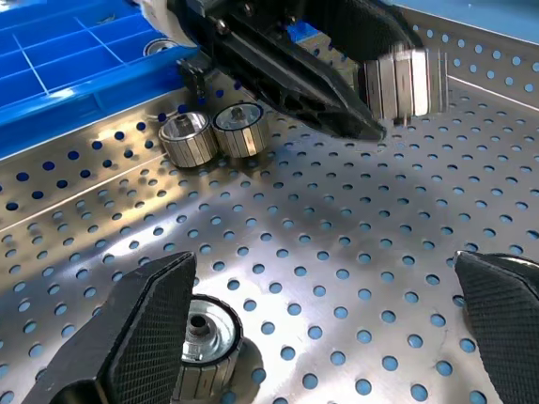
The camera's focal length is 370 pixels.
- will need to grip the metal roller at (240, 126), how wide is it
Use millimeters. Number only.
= 34
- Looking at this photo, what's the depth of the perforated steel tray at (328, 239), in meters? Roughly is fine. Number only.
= 0.20
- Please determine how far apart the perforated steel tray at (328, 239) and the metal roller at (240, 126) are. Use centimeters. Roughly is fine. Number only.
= 10
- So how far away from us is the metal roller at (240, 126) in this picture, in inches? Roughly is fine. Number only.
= 9
